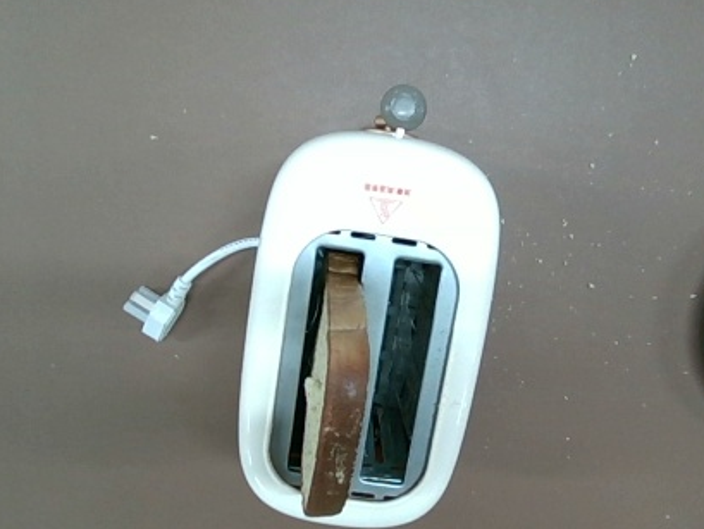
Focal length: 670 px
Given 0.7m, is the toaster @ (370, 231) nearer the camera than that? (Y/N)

Y

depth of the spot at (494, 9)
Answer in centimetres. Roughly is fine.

approx. 49cm

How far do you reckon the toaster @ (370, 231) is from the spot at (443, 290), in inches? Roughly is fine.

approx. 2in

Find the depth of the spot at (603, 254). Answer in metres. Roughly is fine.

approx. 0.51m

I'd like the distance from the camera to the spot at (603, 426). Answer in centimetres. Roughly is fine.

approx. 53cm

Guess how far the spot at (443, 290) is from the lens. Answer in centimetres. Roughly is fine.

approx. 35cm

